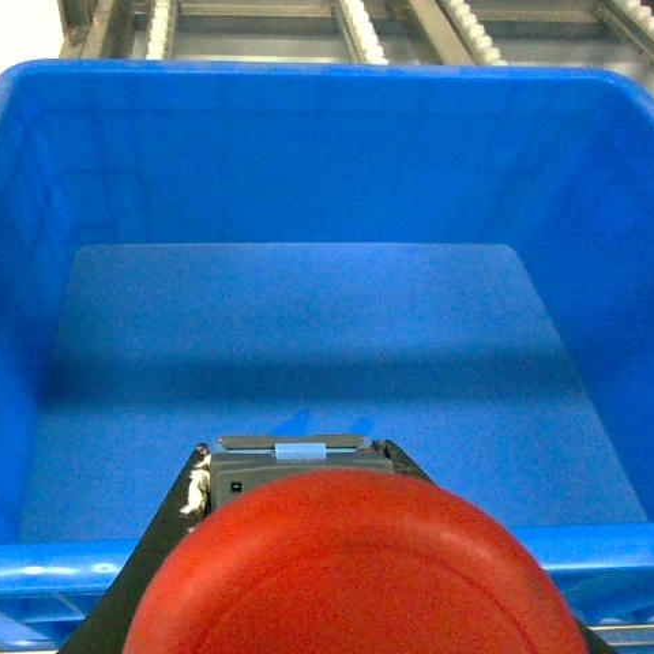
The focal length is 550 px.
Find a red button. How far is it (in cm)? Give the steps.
Location: (354, 566)
Edges: (164, 561), (537, 561)
Apparent span = 537 - 164 = 373 px
Real span ≈ 4.6 cm
Depth = focal length × real span / apparent span = 550 × 4.6 / 373 = 6.8 cm
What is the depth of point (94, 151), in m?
0.386
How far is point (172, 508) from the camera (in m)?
0.080
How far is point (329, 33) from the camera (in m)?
0.899
